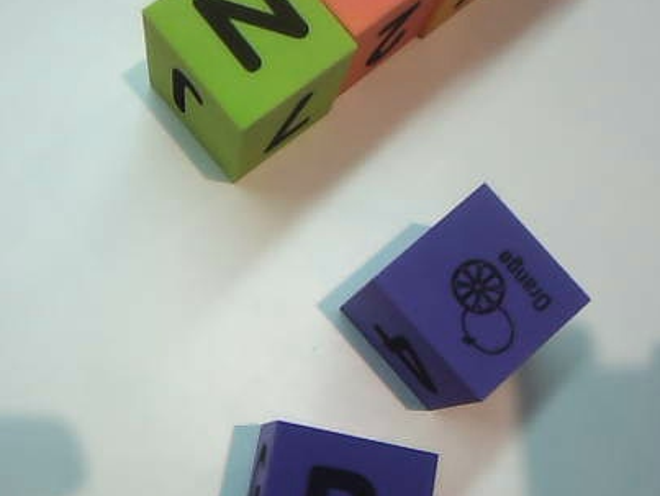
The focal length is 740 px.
Query: From this vantage point, how far off is the point at x=189, y=202?
[1] 58 mm
[2] 608 mm
[3] 127 mm
[4] 278 mm
Result: [4]
Query: What's the as-the-crow-flies distance from the point at x=333, y=197 to the point at x=592, y=195?
[1] 105 mm
[2] 204 mm
[3] 395 mm
Result: [1]
Query: Tell me the distance from the camera to the point at x=333, y=197.
[1] 450 mm
[2] 700 mm
[3] 186 mm
[4] 289 mm
Result: [4]
